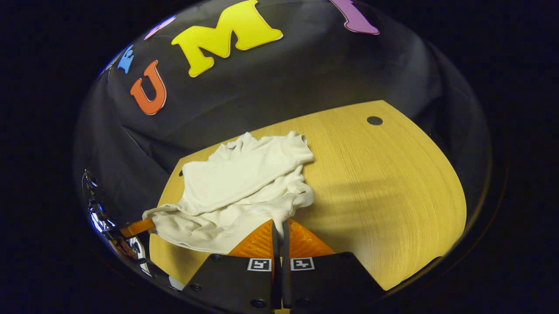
depth of the surface at <268, 79>
15 in

Where along the depth axis is the surface at <306, 168>, counting from the camera?
14 in

Which is the more distant of the surface at <261, 175> and the surface at <252, 98>?
The surface at <252, 98>

Which of the surface at <172, 179> or the surface at <333, 99> is the shorter distance from the camera?
The surface at <333, 99>

